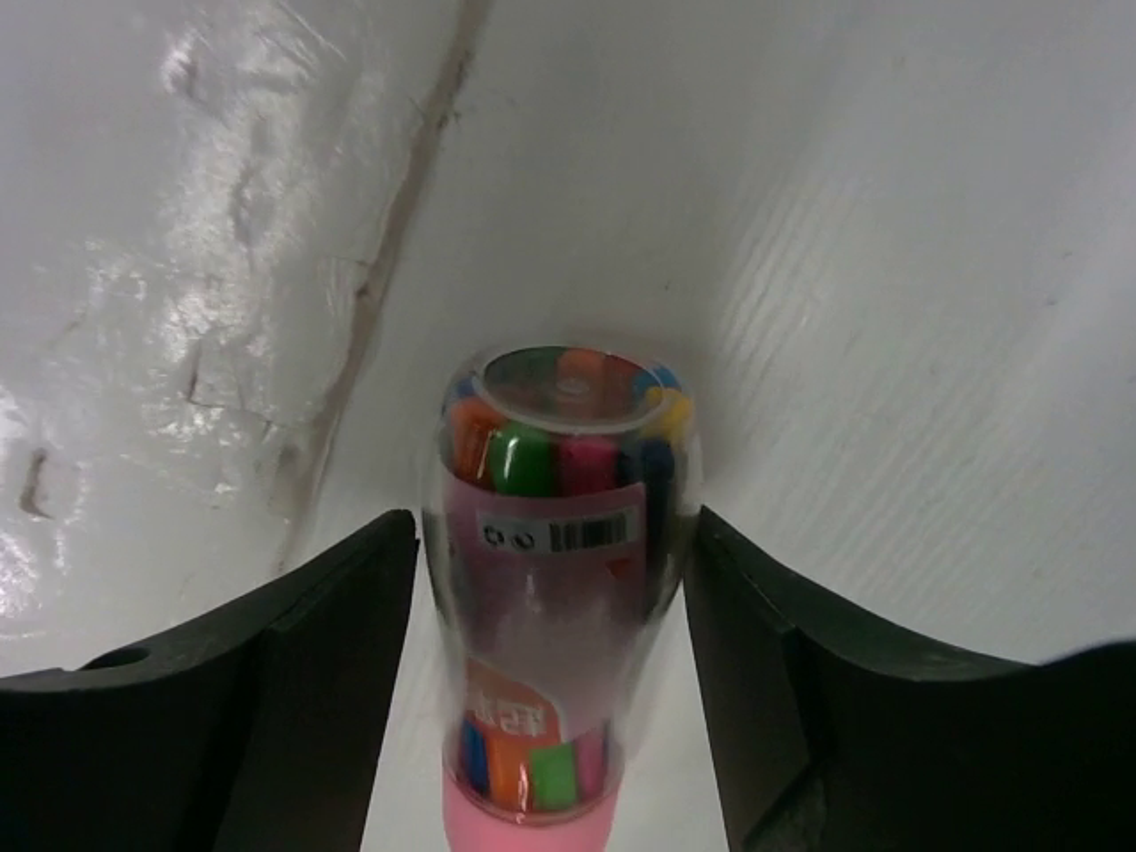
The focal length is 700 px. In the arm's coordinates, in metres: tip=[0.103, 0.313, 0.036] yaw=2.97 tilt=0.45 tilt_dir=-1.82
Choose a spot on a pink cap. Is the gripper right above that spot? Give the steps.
Pink cap: pixel (464, 817)
Going straight down, the gripper lands at: (547, 521)
Gap right in the image ≈ -0.018 m
Gap up in the image ≈ -0.049 m
Image right, in the arm's axes = (cos(yaw), sin(yaw)) = (cos(2.97), sin(2.97)) = (-0.985, 0.171)
Image up, in the arm's axes = (-sin(yaw), cos(yaw)) = (-0.171, -0.985)
Move = gap right × image right + gap up × image up = -0.018 × (-0.985, 0.171) + (-0.049) × (-0.171, -0.985) = (0.026, 0.045) m
New position = tip + move = (0.103, 0.313) + (0.026, 0.045) = (0.129, 0.358) m
Length of the move = √(0.026² + 0.045²) = 0.052 m
Lined up (within 0.02 m)? 0.052 ≥ 0.02, so no
